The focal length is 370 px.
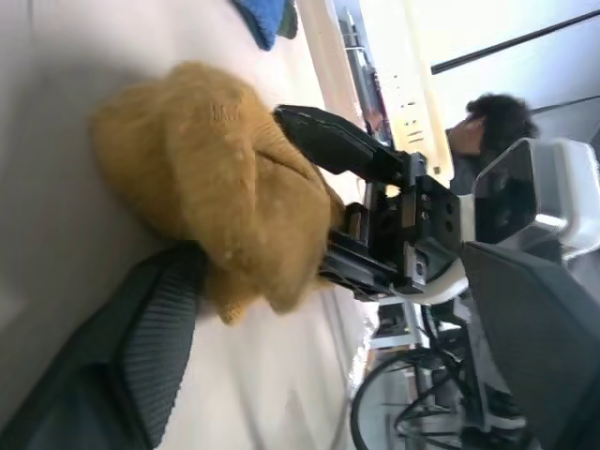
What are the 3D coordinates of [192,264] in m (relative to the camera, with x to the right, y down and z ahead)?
(-0.025, 0.009, 0.084)

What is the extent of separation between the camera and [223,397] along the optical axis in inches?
4.29

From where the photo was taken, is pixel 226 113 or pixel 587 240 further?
pixel 587 240

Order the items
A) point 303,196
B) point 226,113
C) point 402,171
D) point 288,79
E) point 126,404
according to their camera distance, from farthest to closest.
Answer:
point 288,79, point 402,171, point 303,196, point 226,113, point 126,404

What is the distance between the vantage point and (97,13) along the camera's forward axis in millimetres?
96

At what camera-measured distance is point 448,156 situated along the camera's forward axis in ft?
1.138

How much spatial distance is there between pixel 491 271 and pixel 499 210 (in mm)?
82

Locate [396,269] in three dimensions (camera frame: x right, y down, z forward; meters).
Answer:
(0.041, 0.019, 0.162)

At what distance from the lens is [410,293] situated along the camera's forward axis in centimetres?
17.2

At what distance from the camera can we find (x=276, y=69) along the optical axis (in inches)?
9.06

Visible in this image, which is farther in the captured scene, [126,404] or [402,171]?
[402,171]

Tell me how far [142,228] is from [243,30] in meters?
0.150

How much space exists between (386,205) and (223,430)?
12.4 centimetres

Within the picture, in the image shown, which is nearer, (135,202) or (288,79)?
(135,202)

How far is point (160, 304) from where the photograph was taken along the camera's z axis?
0.070 m

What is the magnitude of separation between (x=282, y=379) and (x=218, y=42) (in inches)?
5.78

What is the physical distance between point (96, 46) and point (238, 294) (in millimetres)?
74

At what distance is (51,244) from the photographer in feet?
0.231

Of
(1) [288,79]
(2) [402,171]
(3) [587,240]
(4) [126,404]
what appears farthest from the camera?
(1) [288,79]

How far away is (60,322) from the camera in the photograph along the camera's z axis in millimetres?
68

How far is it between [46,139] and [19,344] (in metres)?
0.041

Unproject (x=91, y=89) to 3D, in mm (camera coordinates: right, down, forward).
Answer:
(-50, -33, 87)

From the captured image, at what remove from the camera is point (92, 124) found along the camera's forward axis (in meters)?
0.084
